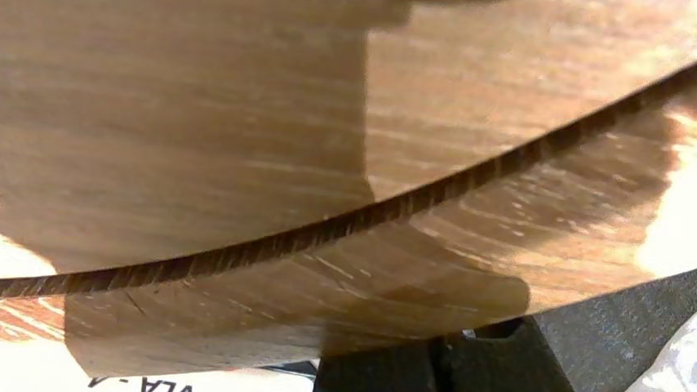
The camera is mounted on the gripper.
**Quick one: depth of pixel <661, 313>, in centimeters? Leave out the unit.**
55.9

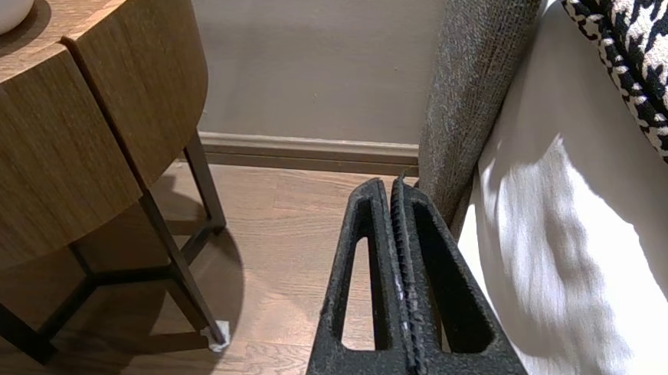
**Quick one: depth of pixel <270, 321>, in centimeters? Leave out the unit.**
78.9

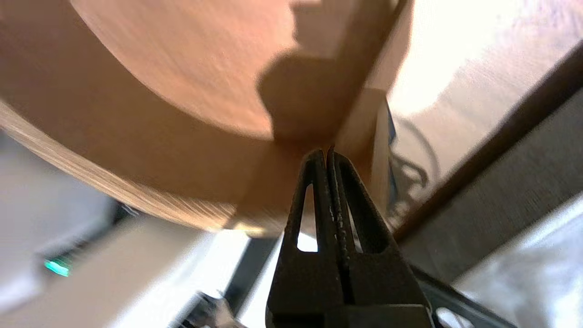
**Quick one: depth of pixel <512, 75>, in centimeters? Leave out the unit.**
59.2

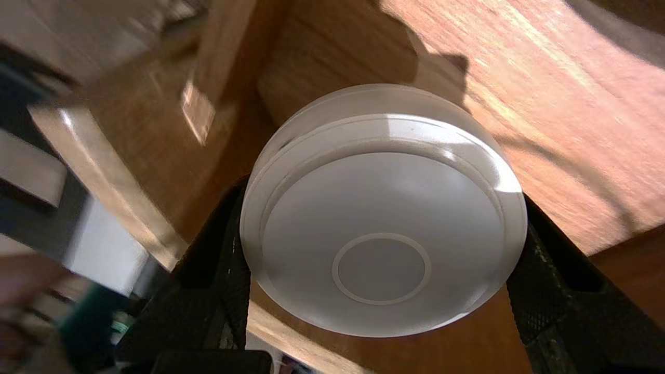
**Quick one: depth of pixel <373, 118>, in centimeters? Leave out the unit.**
7.2

